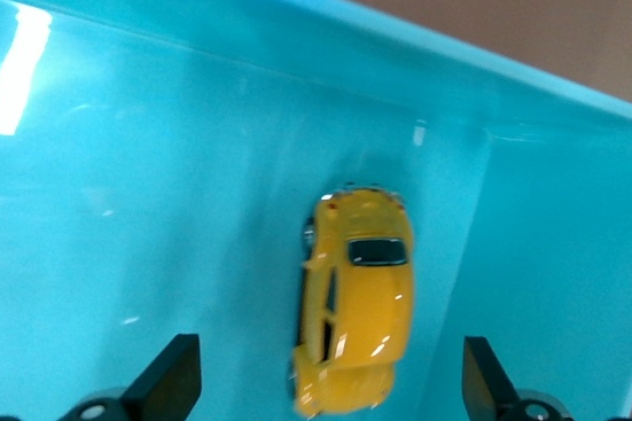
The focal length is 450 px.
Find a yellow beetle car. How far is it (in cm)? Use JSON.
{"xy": [352, 316], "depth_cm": 17.4}
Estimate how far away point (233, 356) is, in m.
0.20
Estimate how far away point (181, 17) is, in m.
0.12
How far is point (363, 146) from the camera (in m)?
0.20
